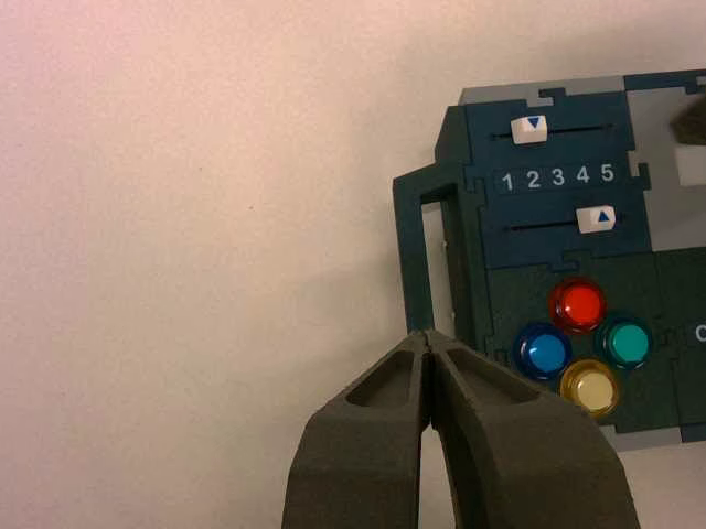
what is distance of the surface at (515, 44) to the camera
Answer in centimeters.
37.5

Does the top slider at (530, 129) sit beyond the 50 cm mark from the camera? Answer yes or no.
No

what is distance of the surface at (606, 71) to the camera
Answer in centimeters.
36.8

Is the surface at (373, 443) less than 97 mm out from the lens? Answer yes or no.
Yes

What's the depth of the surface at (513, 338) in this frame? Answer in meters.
0.263

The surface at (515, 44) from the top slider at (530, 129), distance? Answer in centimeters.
15.5

